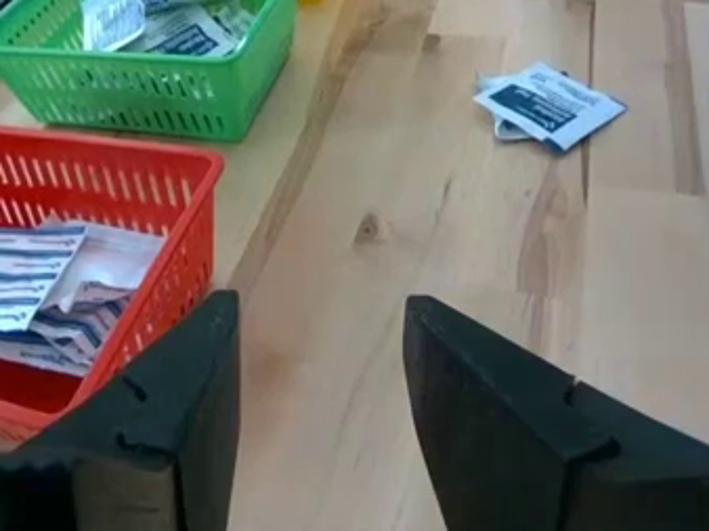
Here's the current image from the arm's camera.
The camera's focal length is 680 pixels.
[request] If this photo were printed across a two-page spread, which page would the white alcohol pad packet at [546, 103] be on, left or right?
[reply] Right.
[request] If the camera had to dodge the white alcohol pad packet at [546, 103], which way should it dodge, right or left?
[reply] Left.
